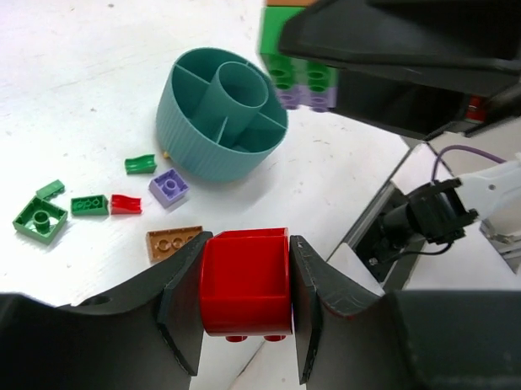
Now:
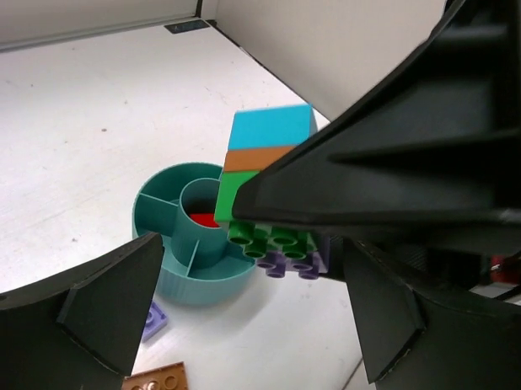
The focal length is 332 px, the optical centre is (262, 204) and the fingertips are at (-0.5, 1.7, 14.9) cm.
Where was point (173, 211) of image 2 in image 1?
[202, 90]
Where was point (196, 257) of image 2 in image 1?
[223, 132]
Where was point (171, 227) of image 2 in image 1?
[194, 108]
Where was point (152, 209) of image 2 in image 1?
[185, 83]
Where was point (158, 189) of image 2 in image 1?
[190, 65]
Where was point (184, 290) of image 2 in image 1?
[208, 161]
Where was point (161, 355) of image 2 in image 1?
[181, 220]
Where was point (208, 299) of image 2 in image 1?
[226, 175]
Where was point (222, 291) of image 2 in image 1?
[240, 169]
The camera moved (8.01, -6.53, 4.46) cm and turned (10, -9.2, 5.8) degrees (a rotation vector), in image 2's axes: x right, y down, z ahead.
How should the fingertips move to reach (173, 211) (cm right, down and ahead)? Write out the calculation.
Match in image 1: (202, 90)
Lens distortion: small
Without the rotation = (202, 90) rotated by (-10, 9.2, -5.8) degrees = (250, 157)
Shift in x = 250 - 173 = 77 px
Pixels from centre = 250 - 262 = -12 px
Depth = (focal length * move right - pixels from centre * move ahead) / shift = (332 * 8.01 - (-12) * 4.46) / 77 = (2659.32 - (-53.52)) / 77 = 2712.84 / 77 = 35.2 cm
Right of the camera = (x - centre x) * depth / focal length = (173 - 262) * 35.2 / 332 = -9.4 cm
Down from the camera = (y - centre y) * depth / focal length = (211 - 204) * 35.2 / 332 = 0.7 cm
Offset = (right, down, depth) - fingertips = (-9.4, 0.7, 35.2) - (-0.5, 1.7, 14.9) = (-8.9, -1.0, 20.3) cm
Between the fingers? no
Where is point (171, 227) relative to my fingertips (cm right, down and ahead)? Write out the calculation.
Match in image 1: (194, 108)
Lens distortion: small
Without the rotation = (194, 108) rotated by (-10, 9.2, -5.8) degrees = (244, 174)
Shift in x = 244 - 171 = 73 px
Pixels from centre = 244 - 262 = -18 px
Depth = (focal length * move right - pixels from centre * move ahead) / shift = (332 * 8.01 - (-18) * 4.46) / 73 = (2659.32 - (-80.28)) / 73 = 2739.6 / 73 = 37.5 cm
Right of the camera = (x - centre x) * depth / focal length = (171 - 262) * 37.5 / 332 = -10.3 cm
Down from the camera = (y - centre y) * depth / focal length = (227 - 204) * 37.5 / 332 = 2.6 cm
Offset = (right, down, depth) - fingertips = (-10.3, 2.6, 37.5) - (-0.5, 1.7, 14.9) = (-9.8, 0.9, 22.6) cm
Between the fingers? no
